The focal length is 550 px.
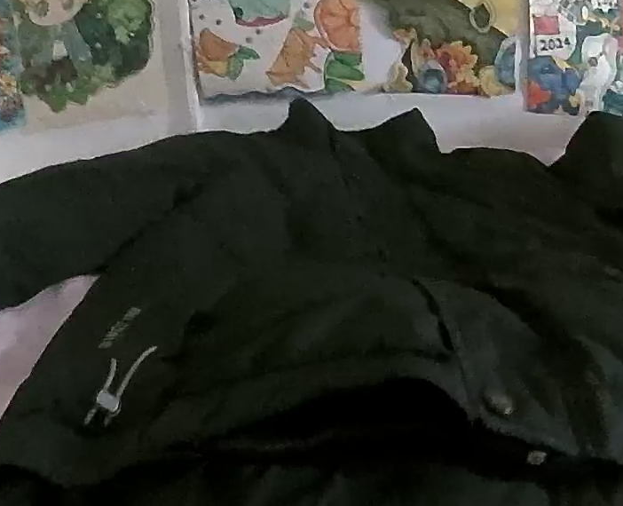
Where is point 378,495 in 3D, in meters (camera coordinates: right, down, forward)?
(0.025, 0.086, 0.179)

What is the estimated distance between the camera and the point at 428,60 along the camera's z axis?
2.800 feet

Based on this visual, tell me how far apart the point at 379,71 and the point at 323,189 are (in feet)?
1.121

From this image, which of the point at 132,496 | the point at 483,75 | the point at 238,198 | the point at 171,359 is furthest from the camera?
the point at 483,75

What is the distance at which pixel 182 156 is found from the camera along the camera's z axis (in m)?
0.581

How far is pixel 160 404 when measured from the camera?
19.7 centimetres

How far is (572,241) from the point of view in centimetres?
51.0

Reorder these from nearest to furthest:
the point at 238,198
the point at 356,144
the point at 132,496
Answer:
the point at 132,496 < the point at 238,198 < the point at 356,144

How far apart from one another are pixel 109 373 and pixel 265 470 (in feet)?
0.274

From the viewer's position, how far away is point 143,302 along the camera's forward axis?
0.305 metres

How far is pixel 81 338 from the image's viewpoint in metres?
0.255

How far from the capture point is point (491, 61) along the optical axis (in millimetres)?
852

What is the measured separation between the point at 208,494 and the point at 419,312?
0.131m

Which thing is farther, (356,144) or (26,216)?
(356,144)

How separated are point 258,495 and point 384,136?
0.645 m

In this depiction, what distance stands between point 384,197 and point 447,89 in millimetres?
355

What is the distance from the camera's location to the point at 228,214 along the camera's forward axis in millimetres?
512

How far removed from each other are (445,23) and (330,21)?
18.6cm

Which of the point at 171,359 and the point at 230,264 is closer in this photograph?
the point at 171,359

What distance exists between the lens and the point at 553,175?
664mm

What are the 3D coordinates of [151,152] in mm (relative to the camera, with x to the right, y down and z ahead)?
(-175, -119, 584)

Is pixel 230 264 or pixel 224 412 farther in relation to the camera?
pixel 230 264

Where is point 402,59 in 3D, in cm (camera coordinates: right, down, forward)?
(14.7, -32.8, 85.3)
